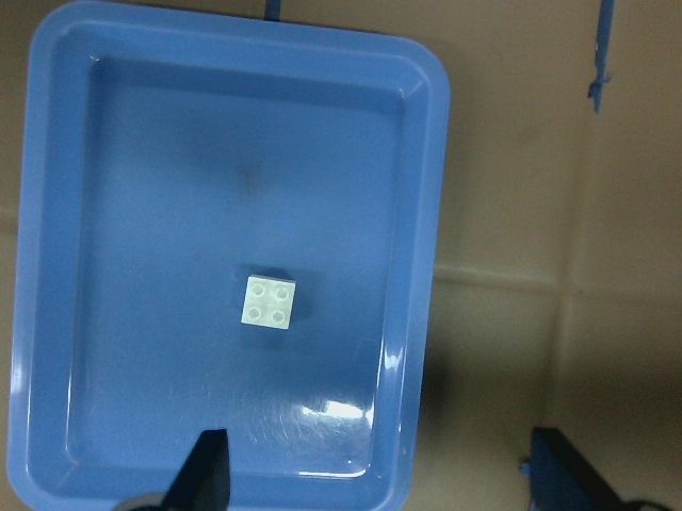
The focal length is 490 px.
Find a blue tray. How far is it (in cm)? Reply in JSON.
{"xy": [207, 151], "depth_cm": 34.2}
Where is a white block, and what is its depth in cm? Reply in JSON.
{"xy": [269, 298], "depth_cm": 33.2}
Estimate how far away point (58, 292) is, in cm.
32.8
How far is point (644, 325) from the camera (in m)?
0.376
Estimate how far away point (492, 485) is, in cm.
37.5
